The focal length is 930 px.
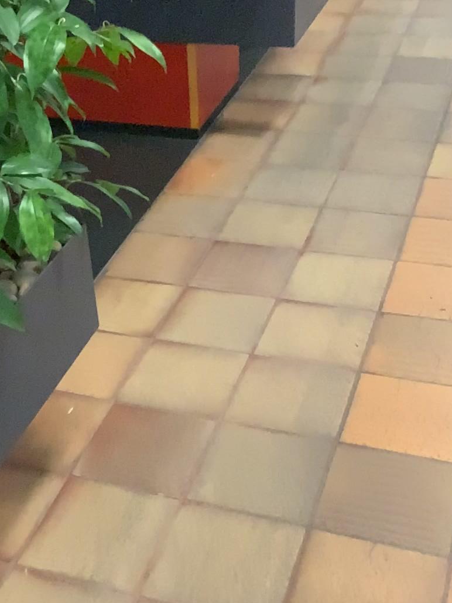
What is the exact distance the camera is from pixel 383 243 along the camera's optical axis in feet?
8.57

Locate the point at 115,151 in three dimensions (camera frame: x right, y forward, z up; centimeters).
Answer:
(-37, 313, 50)

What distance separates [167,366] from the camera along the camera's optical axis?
7.07 ft

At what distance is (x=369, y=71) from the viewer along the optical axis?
12.1 ft

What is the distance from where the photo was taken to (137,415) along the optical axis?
79.4 inches

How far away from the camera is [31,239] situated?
1024 millimetres

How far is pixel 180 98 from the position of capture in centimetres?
321

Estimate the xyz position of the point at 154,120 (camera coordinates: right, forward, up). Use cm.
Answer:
(-24, 323, 61)

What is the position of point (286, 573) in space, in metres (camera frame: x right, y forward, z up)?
(0.11, 1.64, -0.48)

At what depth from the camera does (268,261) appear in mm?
2548

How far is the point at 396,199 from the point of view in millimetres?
2826

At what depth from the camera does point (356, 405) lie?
6.63 feet

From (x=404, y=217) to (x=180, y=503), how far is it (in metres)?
1.27
